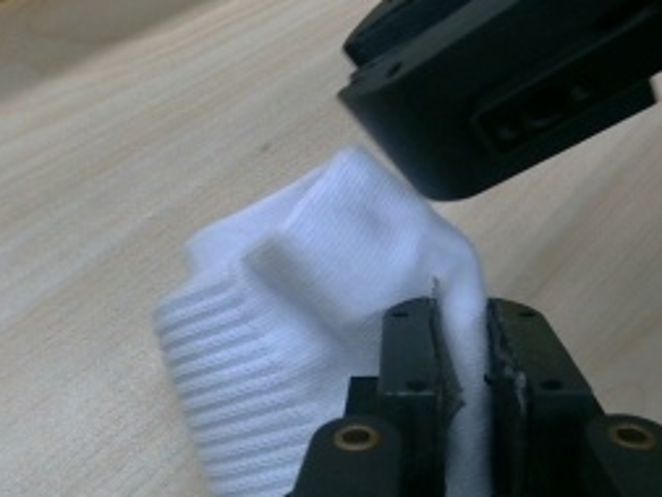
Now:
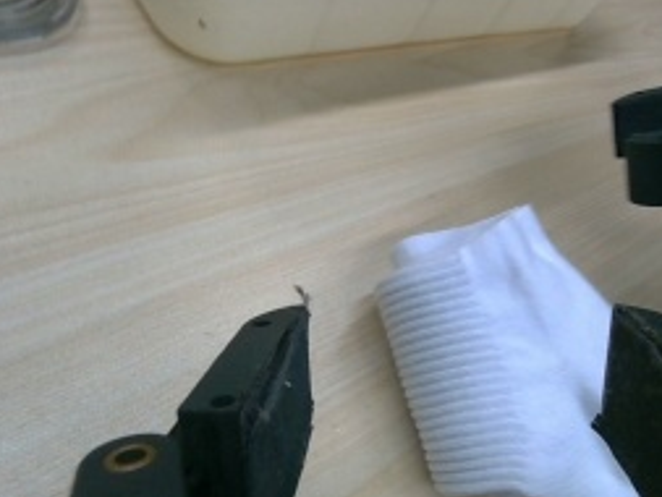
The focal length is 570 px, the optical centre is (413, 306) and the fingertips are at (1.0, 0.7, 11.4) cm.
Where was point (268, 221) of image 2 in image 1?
out of view
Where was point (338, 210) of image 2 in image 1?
[114, 217]
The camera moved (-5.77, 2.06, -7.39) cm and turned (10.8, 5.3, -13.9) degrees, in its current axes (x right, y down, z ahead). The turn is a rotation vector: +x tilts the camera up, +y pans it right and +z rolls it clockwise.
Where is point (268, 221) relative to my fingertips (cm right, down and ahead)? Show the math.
Match in image 1: out of view, so can't triangulate
Depth by eye ≈ 20.0 cm
Right of the camera = (x − centre x) × depth ÷ focal length = (268 − 413) × 20.0 ÷ 570 = -5.1 cm
Down from the camera = (y − centre y) × depth ÷ focal length = (221 − 306) × 20.0 ÷ 570 = -3.0 cm
Offset = (right, down, depth) − fingertips = (-5.1, -3.0, 20.0) − (1.0, 0.7, 11.4) = (-6.1, -3.7, 8.6) cm
Between the fingers? no
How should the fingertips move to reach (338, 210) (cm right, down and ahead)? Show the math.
Match in image 1: (114, 217)
Lens distortion: small
With the camera's turn undone = (114, 217) rotated by (-10.8, -5.3, 13.9) degrees = (70, 245)
Disparity in x = 70 − 338 = -268 px
Pixels from centre = 70 − 413 = -343 px
Depth = (focal length × move right − pixels from centre × move ahead) ÷ disparity = (570 × (-5.77) − (-343) × (-7.39)) ÷ (-268) = (-3288.9 − 2534.77) ÷ (-268) = -5823.67 ÷ (-268) = 21.7 cm
Right of the camera = (x − centre x) × depth ÷ focal length = (338 − 413) × 21.7 ÷ 570 = -2.9 cm
Down from the camera = (y − centre y) × depth ÷ focal length = (210 − 306) × 21.7 ÷ 570 = -3.7 cm
Offset = (right, down, depth) − fingertips = (-2.9, -3.7, 21.7) − (1.0, 0.7, 11.4) = (-3.9, -4.4, 10.3) cm
Between the fingers? no
